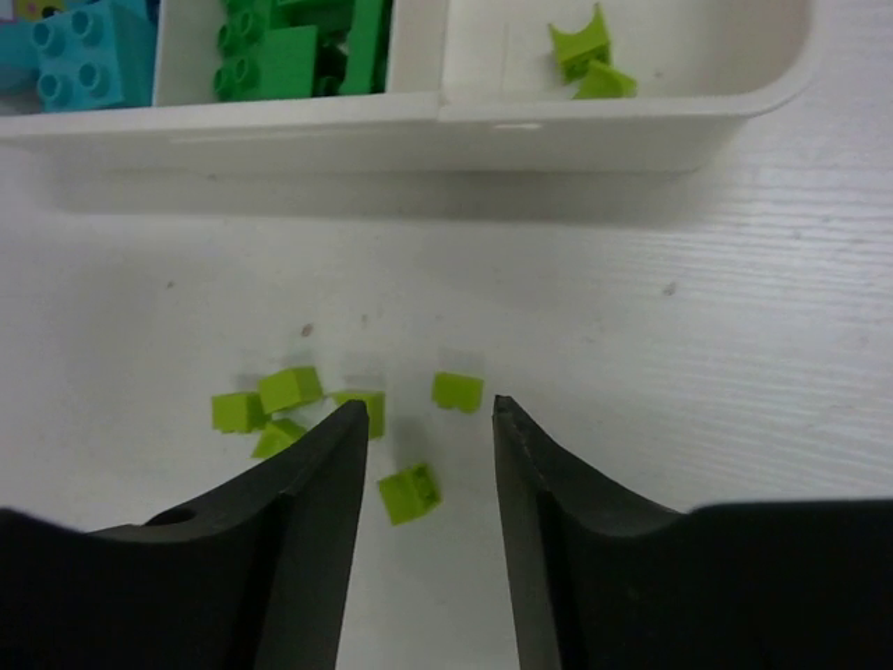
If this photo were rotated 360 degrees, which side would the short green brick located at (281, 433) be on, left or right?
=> left
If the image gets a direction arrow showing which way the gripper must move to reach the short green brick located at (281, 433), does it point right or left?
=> left
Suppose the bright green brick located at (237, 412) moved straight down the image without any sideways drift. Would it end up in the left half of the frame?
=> yes
